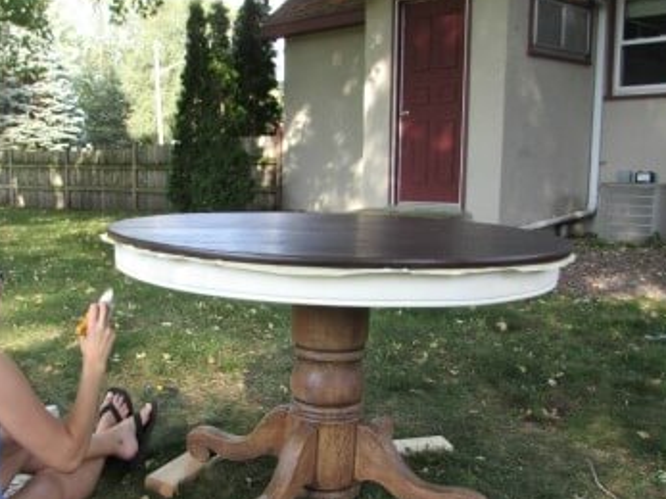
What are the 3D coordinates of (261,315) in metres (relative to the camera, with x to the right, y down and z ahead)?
(-0.48, 0.44, 5.71)

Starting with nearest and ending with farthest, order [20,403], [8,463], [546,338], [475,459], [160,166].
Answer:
[20,403], [8,463], [475,459], [546,338], [160,166]

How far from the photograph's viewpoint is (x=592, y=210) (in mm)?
9805

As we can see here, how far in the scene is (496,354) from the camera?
16.1ft

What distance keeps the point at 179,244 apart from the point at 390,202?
7.93 metres

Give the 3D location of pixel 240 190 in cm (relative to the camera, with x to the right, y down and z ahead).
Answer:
(-127, -80, 1175)

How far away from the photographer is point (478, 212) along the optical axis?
918 centimetres

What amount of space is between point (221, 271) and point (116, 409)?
4.18 feet

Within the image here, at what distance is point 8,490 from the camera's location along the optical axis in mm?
2628

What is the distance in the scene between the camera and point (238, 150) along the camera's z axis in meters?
11.9

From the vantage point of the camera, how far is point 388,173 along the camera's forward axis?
1009cm

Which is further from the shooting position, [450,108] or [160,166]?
[160,166]

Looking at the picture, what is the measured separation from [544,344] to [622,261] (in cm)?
299

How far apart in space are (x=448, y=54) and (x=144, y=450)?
7224mm

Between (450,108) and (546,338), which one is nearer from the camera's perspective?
(546,338)

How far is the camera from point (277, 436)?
304 centimetres

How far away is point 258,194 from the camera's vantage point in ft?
43.2

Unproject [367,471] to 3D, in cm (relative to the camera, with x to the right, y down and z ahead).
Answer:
(11, 73, 281)

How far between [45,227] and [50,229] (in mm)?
384

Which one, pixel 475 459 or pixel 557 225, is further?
pixel 557 225

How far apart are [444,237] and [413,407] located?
144 centimetres

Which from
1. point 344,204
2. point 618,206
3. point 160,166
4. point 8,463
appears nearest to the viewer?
point 8,463

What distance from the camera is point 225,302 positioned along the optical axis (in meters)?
6.01
